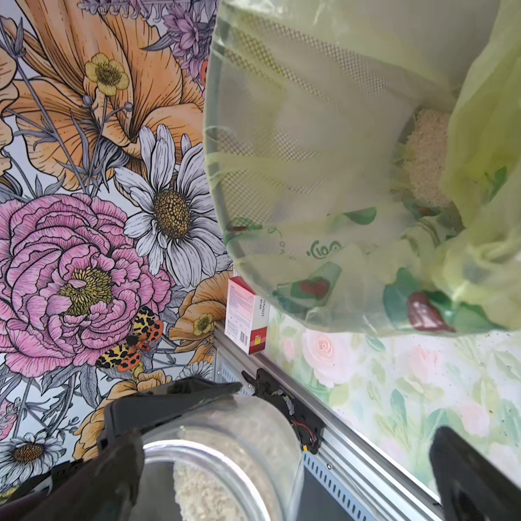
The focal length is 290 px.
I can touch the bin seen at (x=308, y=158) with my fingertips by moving 2 cm right, 5 cm up and 22 cm forward.
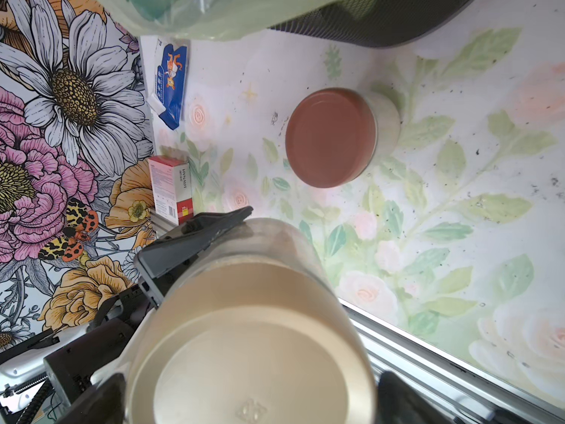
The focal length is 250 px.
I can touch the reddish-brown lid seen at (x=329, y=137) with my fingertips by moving 7 cm right, 6 cm up and 18 cm forward.
